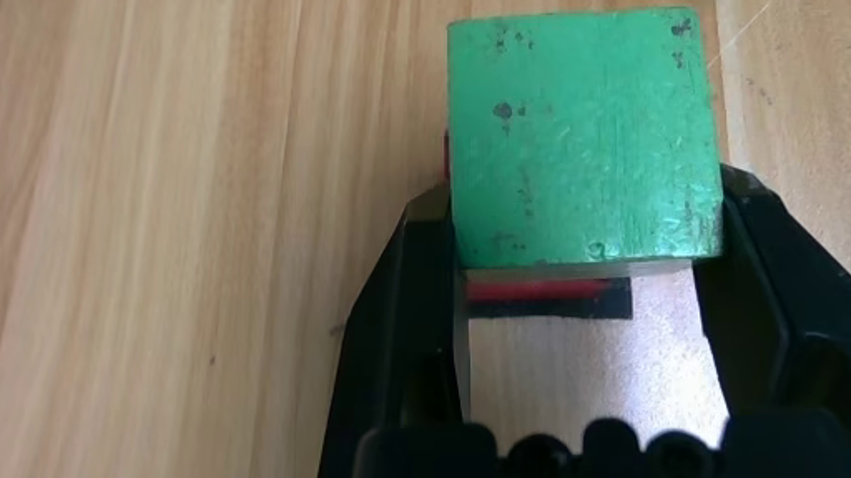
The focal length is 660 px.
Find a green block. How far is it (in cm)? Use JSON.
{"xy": [585, 138], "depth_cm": 11.2}
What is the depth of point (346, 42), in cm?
22.1
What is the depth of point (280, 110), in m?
0.21
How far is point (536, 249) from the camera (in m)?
0.11
